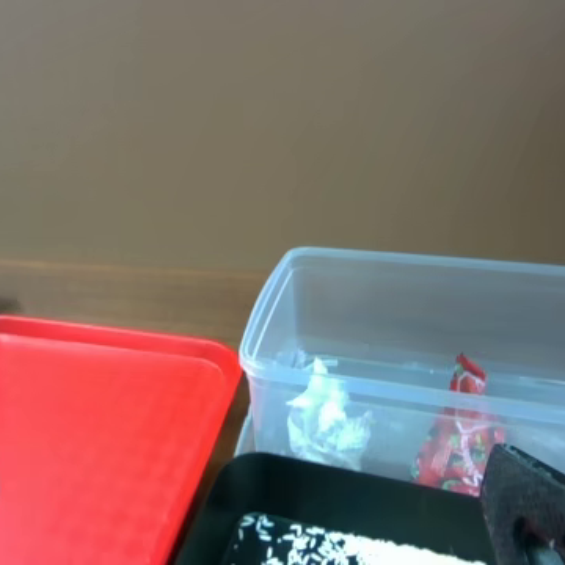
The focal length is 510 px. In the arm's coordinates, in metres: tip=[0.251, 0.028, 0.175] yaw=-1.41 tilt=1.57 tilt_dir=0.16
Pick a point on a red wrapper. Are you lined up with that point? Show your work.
Red wrapper: at (465, 433)
Spot straight below the gripper: below the picture
Offset right in the picture ≈ 0.113 m
Offset up in the picture ≈ 0.130 m
Picture right, in the arm's axes = (cos(yaw), sin(yaw)) = (cos(-1.41), sin(-1.41)) = (0.160, -0.987)
Picture up, in the arm's axes = (-sin(yaw), cos(yaw)) = (0.987, 0.160)
Move = offset right × picture right + offset up × picture up = 0.113 × (0.160, -0.987) + 0.130 × (0.987, 0.160) = (0.146, -0.091) m
New position = tip + move = (0.251, 0.028) + (0.146, -0.091) = (0.397, -0.063) m
Distance to move = √(0.146² + (-0.091)²) = 0.172 m
Lined up (within 0.02 m)? 0.172 ≥ 0.02, so no
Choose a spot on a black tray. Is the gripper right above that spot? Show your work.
Black tray: at (346, 501)
Spot straight below the gripper: below the picture
Offset right in the picture ≈ 0.059 m
Offset up in the picture ≈ 0.140 m
Picture right, in the arm's axes = (cos(yaw), sin(yaw)) = (cos(-1.41), sin(-1.41)) = (0.160, -0.987)
Picture up, in the arm's axes = (-sin(yaw), cos(yaw)) = (0.987, 0.160)
Move = offset right × picture right + offset up × picture up = 0.059 × (0.160, -0.987) + 0.140 × (0.987, 0.160) = (0.148, -0.036) m
New position = tip + move = (0.251, 0.028) + (0.148, -0.036) = (0.399, -0.008) m
Distance to move = √(0.148² + (-0.036)²) = 0.152 m
Lined up (within 0.02 m)? 0.152 ≥ 0.02, so no
